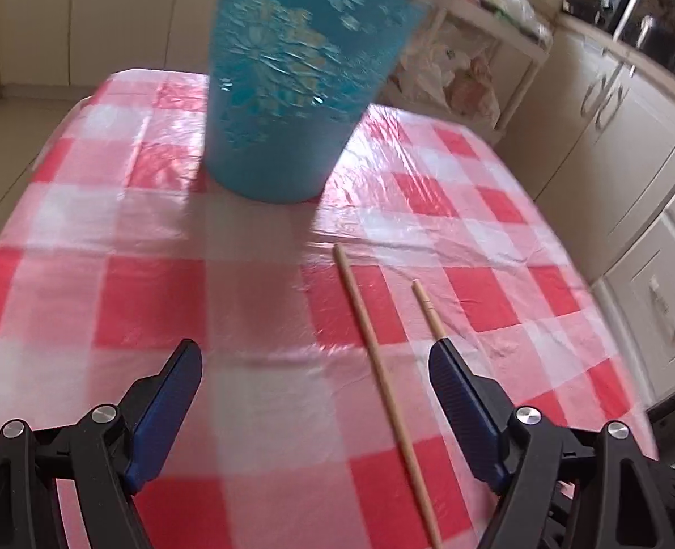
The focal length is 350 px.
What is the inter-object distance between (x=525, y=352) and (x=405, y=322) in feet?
0.35

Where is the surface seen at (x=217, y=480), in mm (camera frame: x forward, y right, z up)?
(123, -49, -88)

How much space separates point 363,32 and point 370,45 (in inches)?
0.40

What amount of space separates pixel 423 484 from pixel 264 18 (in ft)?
0.81

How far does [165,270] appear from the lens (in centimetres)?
17.7

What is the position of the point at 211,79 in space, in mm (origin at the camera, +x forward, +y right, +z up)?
(188, -80, 125)

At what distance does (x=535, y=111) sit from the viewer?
2.991 feet

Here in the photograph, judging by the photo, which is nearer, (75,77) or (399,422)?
(399,422)

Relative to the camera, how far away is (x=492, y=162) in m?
0.43

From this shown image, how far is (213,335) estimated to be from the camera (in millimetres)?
166

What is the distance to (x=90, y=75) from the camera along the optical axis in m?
0.81

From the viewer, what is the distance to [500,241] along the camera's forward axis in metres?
0.32

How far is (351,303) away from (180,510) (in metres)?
0.15

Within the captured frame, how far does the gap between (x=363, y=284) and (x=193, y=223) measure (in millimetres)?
115

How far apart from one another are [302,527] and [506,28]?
937 mm

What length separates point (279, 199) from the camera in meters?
0.24

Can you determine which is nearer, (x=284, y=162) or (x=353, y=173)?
(x=284, y=162)

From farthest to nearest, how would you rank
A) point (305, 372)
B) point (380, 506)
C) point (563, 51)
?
point (563, 51), point (305, 372), point (380, 506)

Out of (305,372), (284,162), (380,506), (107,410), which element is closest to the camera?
(107,410)

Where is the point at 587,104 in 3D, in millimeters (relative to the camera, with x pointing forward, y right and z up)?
(710, 722, 459)

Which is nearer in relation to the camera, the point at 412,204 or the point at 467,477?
the point at 467,477

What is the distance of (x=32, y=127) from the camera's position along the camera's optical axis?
2.412ft

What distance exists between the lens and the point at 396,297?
0.744 ft
